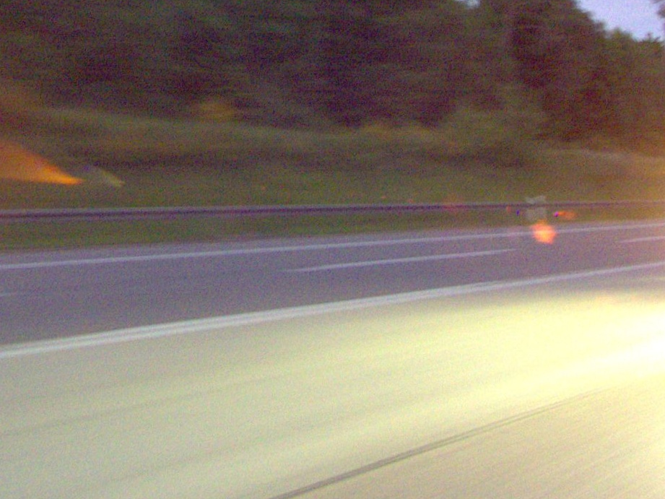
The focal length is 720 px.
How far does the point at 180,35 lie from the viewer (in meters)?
34.7

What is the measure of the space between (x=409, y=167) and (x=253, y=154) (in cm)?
879

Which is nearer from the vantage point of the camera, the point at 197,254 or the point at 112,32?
the point at 197,254

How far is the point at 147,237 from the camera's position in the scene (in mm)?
18101

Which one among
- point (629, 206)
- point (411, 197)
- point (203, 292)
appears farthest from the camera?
point (629, 206)

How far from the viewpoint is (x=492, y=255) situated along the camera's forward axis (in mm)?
15821

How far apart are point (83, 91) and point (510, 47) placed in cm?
3287

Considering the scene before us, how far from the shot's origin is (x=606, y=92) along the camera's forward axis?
6880cm

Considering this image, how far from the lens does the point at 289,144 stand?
27863 mm

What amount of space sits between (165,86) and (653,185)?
31.6 metres

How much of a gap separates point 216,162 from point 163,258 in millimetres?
11557

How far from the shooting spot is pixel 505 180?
3673cm

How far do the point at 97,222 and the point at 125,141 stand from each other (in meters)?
6.11

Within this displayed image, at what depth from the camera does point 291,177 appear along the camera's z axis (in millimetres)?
26716

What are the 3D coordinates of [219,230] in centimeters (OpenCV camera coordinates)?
(-307, -49, 1926)

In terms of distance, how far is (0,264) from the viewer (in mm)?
13055

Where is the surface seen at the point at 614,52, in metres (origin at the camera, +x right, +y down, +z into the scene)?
(27.76, -18.66, 70.42)

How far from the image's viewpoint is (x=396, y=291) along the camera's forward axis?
10236mm

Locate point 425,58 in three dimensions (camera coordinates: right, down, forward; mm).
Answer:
(6247, -12340, 47526)

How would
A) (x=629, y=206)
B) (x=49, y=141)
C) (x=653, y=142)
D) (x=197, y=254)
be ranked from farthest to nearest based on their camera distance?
(x=653, y=142)
(x=629, y=206)
(x=49, y=141)
(x=197, y=254)

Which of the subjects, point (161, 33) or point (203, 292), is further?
point (161, 33)

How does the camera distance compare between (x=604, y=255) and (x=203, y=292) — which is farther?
(x=604, y=255)

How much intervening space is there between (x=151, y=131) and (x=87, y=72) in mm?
9573
